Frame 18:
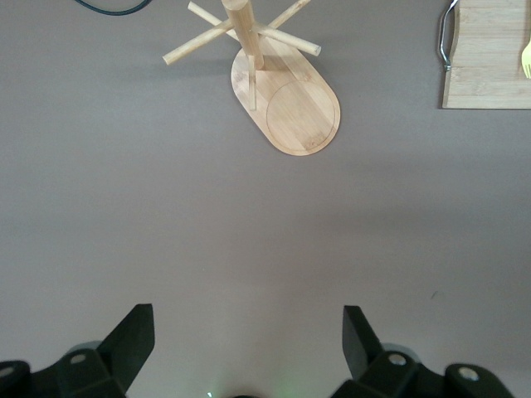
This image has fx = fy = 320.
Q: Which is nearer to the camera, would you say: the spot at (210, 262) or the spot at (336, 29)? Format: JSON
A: {"answer": "spot at (336, 29)"}
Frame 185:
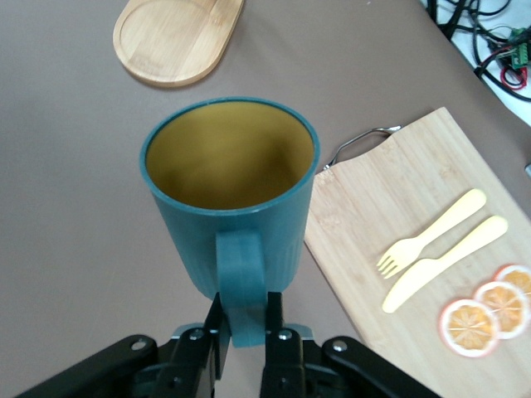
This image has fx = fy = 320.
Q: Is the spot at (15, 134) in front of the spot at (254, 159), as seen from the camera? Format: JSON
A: {"answer": false}
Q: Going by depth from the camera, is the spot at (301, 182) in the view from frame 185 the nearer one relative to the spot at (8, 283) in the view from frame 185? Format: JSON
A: {"answer": true}
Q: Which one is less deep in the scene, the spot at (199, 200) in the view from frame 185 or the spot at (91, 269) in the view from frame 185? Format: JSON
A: {"answer": "spot at (199, 200) in the view from frame 185"}
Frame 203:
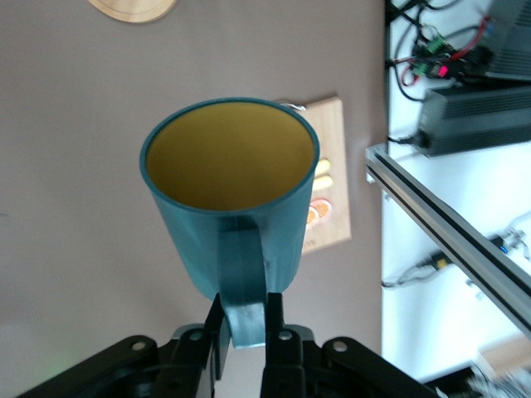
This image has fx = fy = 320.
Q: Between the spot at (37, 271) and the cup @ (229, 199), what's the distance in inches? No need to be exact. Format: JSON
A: {"answer_in": 23}
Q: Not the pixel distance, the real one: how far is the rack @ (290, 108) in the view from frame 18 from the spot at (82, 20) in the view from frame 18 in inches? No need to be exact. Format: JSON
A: {"answer_in": 15}
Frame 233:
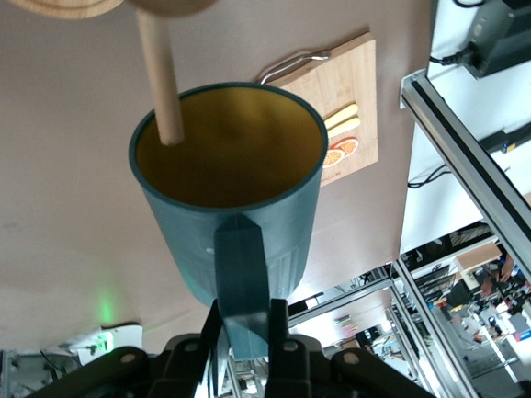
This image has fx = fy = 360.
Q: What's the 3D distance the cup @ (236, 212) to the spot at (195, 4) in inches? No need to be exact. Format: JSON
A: {"answer_in": 3}
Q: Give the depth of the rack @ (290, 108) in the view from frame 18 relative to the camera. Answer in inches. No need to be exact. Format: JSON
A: {"answer_in": 22}
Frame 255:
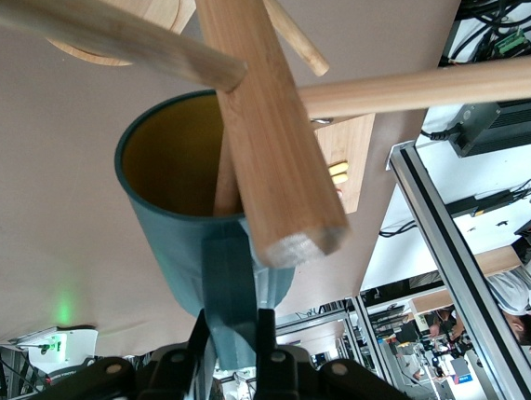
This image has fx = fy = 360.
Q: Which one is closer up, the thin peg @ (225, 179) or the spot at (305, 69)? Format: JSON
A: {"answer": "thin peg @ (225, 179)"}
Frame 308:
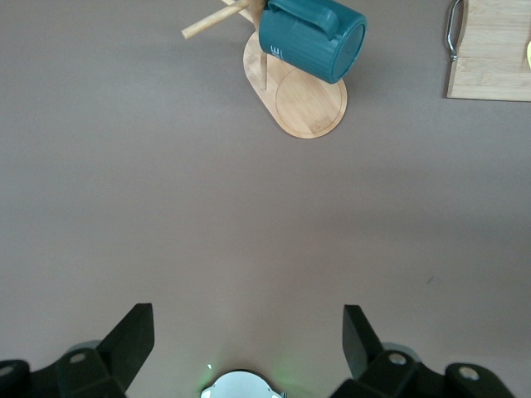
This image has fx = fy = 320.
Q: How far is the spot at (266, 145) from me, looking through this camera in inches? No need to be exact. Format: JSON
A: {"answer_in": 24}
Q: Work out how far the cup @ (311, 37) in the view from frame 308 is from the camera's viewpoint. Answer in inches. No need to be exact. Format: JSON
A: {"answer_in": 13}
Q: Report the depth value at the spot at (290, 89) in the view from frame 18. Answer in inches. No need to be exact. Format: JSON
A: {"answer_in": 22}
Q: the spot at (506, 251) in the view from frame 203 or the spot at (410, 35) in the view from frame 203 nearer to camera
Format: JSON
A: {"answer": "spot at (410, 35) in the view from frame 203"}
